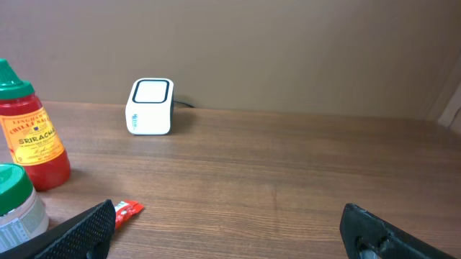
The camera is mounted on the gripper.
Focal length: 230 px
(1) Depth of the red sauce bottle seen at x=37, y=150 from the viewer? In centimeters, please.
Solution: around 31.0 cm
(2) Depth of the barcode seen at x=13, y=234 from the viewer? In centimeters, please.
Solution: around 23.7 cm
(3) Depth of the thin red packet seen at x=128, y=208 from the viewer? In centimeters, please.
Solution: around 30.5 cm
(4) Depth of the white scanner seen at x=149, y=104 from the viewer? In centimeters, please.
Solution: around 47.6 cm
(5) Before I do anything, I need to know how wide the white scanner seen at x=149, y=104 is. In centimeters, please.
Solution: around 9.2 cm
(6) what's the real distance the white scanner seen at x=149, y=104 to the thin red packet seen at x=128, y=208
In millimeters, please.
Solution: around 232 mm
